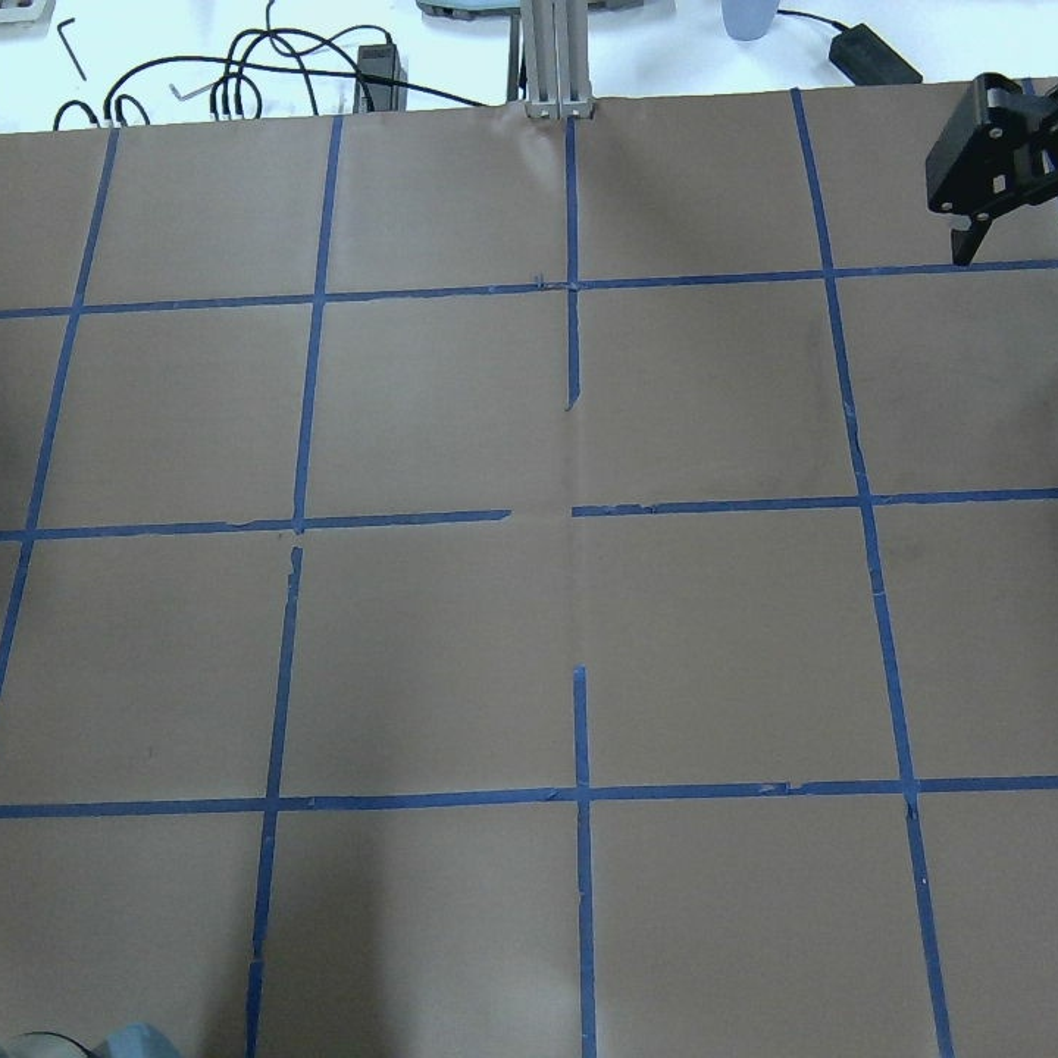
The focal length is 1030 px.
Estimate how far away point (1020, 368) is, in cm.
91.4
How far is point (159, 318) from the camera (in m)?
0.99
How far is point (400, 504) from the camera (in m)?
0.90
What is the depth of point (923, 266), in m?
0.97
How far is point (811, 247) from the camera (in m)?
0.98
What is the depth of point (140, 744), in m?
0.82
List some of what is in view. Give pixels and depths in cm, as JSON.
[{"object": "blue cup on desk", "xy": [744, 19], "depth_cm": 118.4}, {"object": "black power adapter", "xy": [857, 53], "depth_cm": 116.8}]
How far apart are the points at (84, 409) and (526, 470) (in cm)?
41.8
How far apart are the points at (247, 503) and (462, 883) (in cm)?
37.9
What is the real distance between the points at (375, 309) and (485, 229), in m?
0.14
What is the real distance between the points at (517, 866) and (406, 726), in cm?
14.0
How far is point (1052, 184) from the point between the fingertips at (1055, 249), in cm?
7.7
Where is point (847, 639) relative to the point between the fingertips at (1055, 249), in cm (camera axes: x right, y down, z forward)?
-1.4, 22.9, 31.5
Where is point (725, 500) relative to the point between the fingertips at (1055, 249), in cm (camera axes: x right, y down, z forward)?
-10.3, 11.5, 36.7
